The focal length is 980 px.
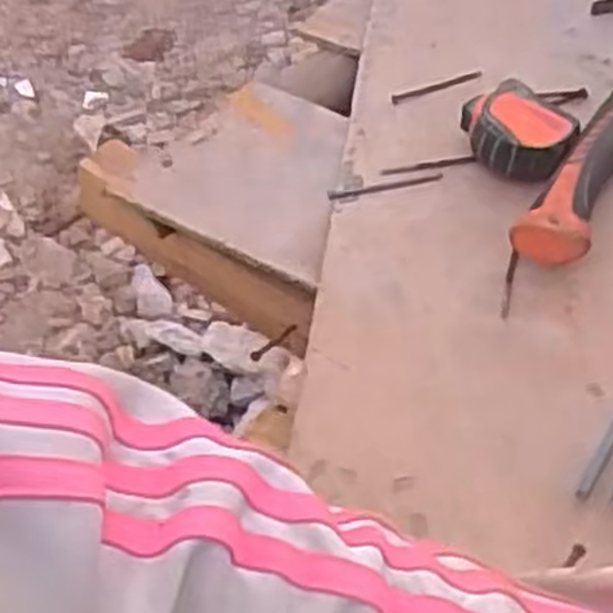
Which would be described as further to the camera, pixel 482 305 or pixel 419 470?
pixel 482 305

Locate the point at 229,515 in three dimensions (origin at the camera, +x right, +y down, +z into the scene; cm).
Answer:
(-2.4, 6.5, 31.6)

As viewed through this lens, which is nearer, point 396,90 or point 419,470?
point 419,470

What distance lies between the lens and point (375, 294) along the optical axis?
581 millimetres

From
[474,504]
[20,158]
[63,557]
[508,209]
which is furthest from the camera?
[20,158]

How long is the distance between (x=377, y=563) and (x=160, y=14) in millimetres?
2412

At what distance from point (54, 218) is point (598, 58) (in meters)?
1.510

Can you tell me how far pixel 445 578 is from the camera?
33.9 centimetres

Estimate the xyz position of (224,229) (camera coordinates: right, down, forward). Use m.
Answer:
(-0.053, -0.050, 0.639)

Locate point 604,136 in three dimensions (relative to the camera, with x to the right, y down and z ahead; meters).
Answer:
(0.193, -0.110, 0.626)

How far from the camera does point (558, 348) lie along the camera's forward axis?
0.559 meters

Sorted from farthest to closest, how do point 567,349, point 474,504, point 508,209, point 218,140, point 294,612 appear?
point 218,140, point 508,209, point 567,349, point 474,504, point 294,612

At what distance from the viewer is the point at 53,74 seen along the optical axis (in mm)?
2365

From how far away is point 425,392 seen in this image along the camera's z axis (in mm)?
544

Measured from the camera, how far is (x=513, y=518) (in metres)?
0.490

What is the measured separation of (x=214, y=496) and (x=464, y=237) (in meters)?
0.333

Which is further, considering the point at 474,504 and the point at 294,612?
the point at 474,504

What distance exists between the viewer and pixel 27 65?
2415 mm

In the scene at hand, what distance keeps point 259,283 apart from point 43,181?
1558mm

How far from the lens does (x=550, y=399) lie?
0.536 metres

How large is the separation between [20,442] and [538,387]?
340 millimetres

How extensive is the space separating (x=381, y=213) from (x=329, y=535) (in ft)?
1.093

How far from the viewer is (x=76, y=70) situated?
2380mm
